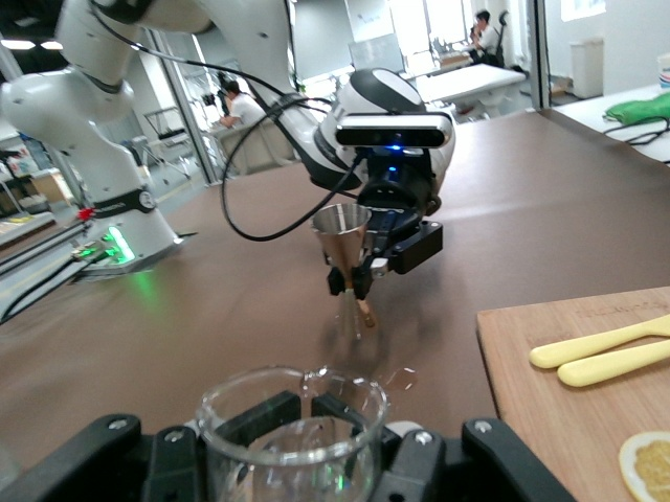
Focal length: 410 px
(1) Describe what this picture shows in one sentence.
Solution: A white robot arm holds a metal jigger over a brown table, while a clear glass vessel sits by the black gripper in the foreground and a wooden board with yellow-handled utensils and a lemon slice lies to the right.
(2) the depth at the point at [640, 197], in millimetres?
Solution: 561 mm.
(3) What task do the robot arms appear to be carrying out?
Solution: They seem to be preparing a drink.
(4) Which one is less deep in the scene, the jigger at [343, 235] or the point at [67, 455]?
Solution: The point at [67, 455].
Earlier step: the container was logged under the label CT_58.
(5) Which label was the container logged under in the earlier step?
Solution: The container was logged under the label CT_58.
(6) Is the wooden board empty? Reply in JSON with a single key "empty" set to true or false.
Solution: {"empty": false}
